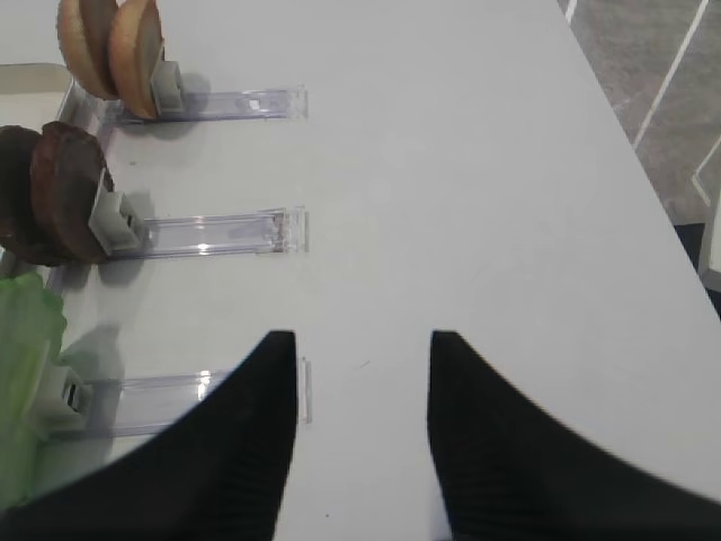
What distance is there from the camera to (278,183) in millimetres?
422

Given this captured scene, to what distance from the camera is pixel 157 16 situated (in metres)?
0.415

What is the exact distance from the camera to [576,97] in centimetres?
49.8

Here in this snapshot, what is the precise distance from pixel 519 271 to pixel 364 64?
0.260 meters

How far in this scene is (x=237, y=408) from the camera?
3.29 inches

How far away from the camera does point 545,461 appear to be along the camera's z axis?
0.070 m

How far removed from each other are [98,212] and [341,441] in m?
0.196

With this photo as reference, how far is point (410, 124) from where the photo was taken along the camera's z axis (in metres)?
0.469

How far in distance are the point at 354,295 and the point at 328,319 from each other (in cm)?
2.4

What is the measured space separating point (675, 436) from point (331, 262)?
22.7 cm

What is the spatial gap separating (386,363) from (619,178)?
0.250m

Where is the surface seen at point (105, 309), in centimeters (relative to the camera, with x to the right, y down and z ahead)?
(-16.1, 3.5, 34.6)

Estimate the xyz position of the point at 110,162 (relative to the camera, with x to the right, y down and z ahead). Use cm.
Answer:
(-19.4, -7.0, 42.6)

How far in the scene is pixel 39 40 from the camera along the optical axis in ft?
1.720

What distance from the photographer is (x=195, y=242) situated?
0.382 m

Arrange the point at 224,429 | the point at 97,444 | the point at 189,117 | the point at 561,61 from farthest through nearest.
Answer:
the point at 561,61 > the point at 189,117 > the point at 97,444 > the point at 224,429

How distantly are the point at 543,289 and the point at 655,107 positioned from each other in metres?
1.606

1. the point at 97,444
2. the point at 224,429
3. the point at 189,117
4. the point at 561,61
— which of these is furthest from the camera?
the point at 561,61

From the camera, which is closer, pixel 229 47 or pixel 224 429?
pixel 224 429

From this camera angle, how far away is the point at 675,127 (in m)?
1.651

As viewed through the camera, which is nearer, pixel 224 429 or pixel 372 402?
pixel 224 429

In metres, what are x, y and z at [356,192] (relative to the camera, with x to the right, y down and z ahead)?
(-0.005, -0.047, 0.418)

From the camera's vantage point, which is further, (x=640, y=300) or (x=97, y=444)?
(x=640, y=300)
